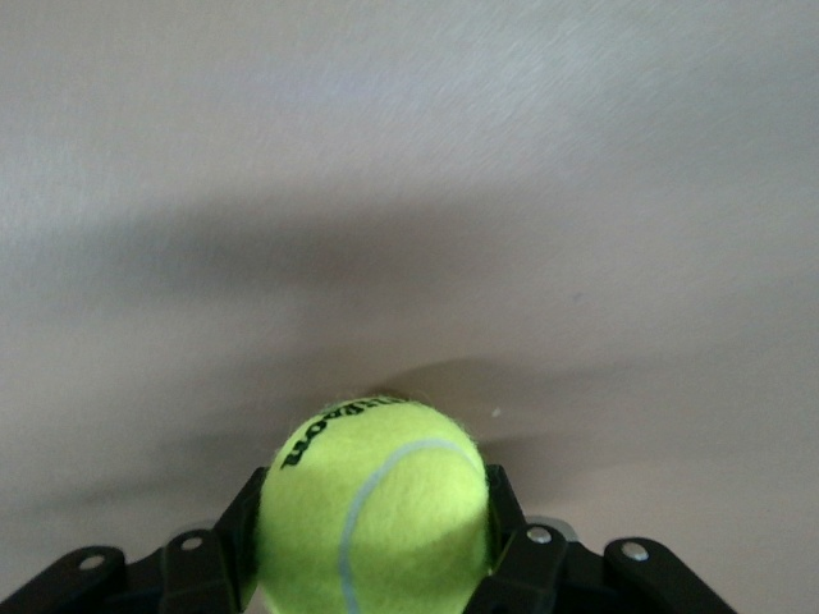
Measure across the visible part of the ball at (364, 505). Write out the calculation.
Actual size ≈ 6.1 cm
Endpoints: (260, 505), (488, 505)
Apparent size = 488 − 260 = 228 px
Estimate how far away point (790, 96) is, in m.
0.136
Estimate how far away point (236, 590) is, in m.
0.118
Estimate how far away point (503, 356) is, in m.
0.158
